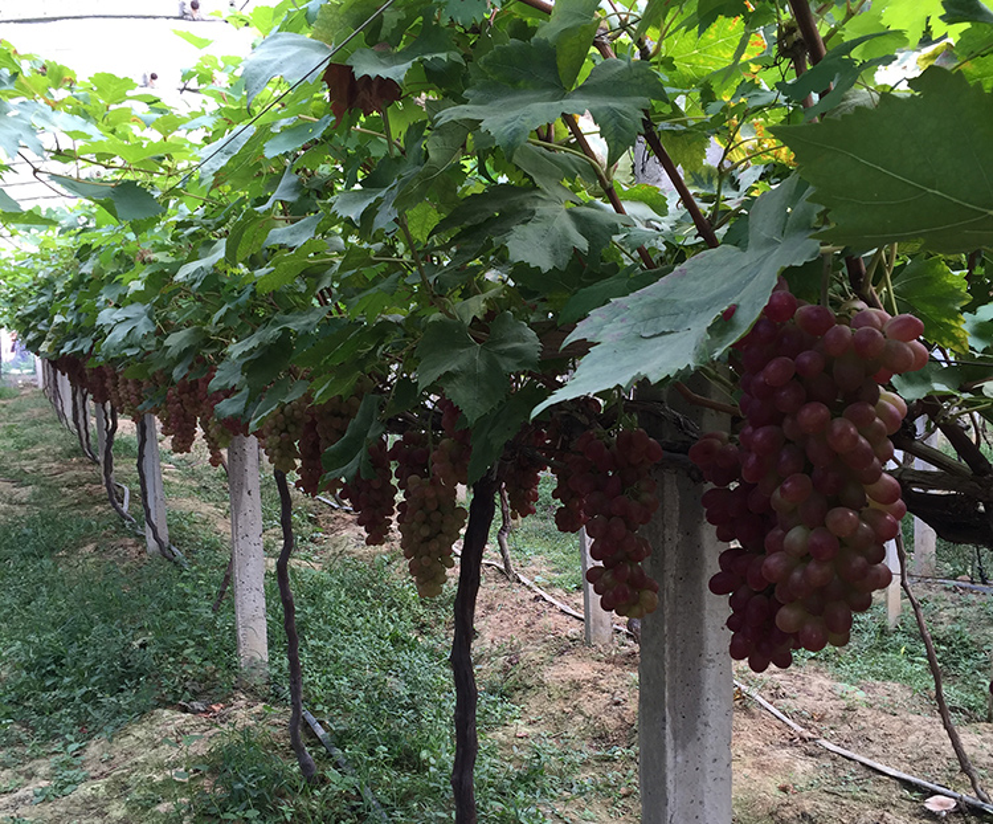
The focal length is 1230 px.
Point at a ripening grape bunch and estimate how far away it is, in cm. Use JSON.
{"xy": [806, 473], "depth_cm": 76.2}
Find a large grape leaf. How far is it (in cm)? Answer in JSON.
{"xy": [694, 302], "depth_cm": 70.9}
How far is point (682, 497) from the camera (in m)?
1.10
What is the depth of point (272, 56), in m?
0.88
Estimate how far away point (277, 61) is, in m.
0.88
